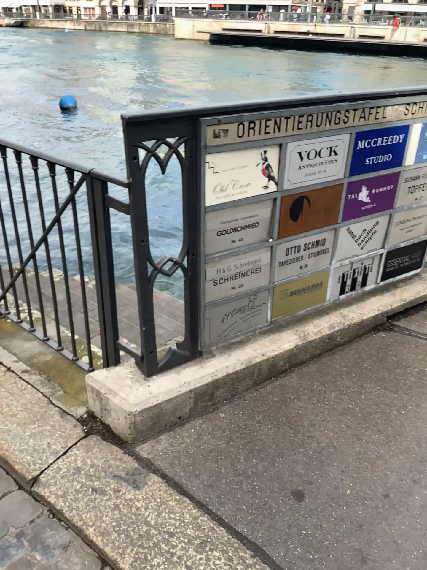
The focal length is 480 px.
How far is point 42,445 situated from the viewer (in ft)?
6.11

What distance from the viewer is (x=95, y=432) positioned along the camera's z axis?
6.26 ft

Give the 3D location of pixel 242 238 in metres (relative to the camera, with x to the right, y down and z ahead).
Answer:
(0.11, -0.15, 1.82)

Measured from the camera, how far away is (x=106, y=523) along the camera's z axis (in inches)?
62.5

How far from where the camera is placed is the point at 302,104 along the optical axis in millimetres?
1700

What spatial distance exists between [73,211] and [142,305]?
46 centimetres

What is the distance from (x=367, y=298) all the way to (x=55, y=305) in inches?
62.8

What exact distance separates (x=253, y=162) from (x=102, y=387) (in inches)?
41.5

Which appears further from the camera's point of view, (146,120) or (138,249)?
(138,249)

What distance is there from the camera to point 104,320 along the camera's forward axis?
1.93 metres

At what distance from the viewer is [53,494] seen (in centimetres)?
170

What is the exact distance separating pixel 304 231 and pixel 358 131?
44cm

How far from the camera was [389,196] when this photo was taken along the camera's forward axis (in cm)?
215

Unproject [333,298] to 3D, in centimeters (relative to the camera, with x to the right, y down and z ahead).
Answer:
(57, 9, 226)

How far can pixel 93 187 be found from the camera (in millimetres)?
1671

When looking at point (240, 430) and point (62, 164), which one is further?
point (240, 430)

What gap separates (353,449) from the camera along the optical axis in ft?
5.94

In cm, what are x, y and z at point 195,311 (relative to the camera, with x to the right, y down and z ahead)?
(-7, 13, 187)

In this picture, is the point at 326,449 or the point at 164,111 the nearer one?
the point at 164,111

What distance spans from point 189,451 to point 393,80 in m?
1.68

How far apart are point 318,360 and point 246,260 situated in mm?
692

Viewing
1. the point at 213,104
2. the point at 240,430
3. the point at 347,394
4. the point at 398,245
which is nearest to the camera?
the point at 213,104

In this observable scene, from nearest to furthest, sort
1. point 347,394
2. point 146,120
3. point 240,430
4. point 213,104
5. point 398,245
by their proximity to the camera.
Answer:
point 146,120 → point 213,104 → point 240,430 → point 347,394 → point 398,245
